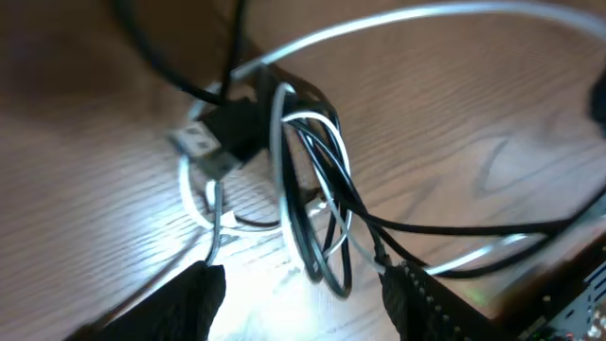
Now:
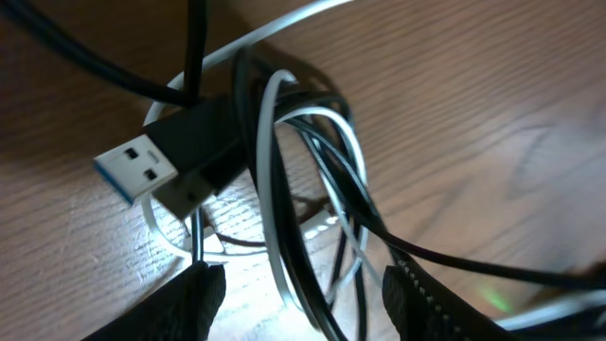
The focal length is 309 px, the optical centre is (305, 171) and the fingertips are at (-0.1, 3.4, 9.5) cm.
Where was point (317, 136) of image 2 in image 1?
[311, 135]
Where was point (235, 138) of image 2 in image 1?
[257, 128]
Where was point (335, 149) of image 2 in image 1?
[326, 147]
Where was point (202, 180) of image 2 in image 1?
[231, 156]
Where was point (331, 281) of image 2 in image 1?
[323, 250]
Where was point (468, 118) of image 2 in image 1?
[436, 127]
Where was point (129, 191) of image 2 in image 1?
[191, 153]
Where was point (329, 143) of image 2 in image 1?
[321, 142]
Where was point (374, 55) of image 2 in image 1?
[356, 74]
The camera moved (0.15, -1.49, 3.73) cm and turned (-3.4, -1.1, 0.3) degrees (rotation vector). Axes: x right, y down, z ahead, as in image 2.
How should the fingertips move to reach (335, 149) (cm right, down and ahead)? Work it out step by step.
In image 1: (326, 147)
Lens distortion: small
Corrected for the turn = (326, 147) rotated by (3.4, 1.1, -0.3) degrees = (332, 128)
Parallax in y = 128 − 149 = -21 px
Pixels from centre = 128 − 171 = -43 px
Depth = (focal length × move down − pixels from centre × move ahead) ÷ parallax = (309 × (-1.49) − (-43) × 3.73) ÷ (-21) = (-460.41 − (-160.39)) ÷ (-21) = -300.02 ÷ (-21) = 14.3 cm
Right of the camera = (x − centre x) × depth ÷ focal length = (335 − 305) × 14.3 ÷ 309 = 1.4 cm
Down from the camera = (y − centre y) × depth ÷ focal length = (149 − 171) × 14.3 ÷ 309 = -1.0 cm
From the fingertips = (right, down, depth) − fingertips = (1.4, -1.0, 14.3) − (-0.1, 3.4, 9.5) = (1.5, -4.4, 4.8) cm
Is that point where the fingertips would close? no
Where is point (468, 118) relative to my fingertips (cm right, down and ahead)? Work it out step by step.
In image 1: (436, 127)
Lens distortion: small
Corrected for the turn = (436, 127) rotated by (3.4, 1.1, -0.3) degrees = (444, 107)
Parallax in x = 444 − 468 = -24 px
Pixels from centre = 444 − 305 = 139 px
Depth = (focal length × move right − pixels from centre × move ahead) ÷ parallax = (309 × 0.15 − 139 × 3.73) ÷ (-24) = (46.35 − 518.47) ÷ (-24) = -472.12 ÷ (-24) = 19.7 cm
Right of the camera = (x − centre x) × depth ÷ focal length = (468 − 305) × 19.7 ÷ 309 = 10.4 cm
Down from the camera = (y − centre y) × depth ÷ focal length = (118 − 171) × 19.7 ÷ 309 = -3.4 cm
From the fingertips = (right, down, depth) − fingertips = (10.4, -3.4, 19.7) − (-0.1, 3.4, 9.5) = (10.5, -6.8, 10.2) cm
Is that point where the fingertips would close? no
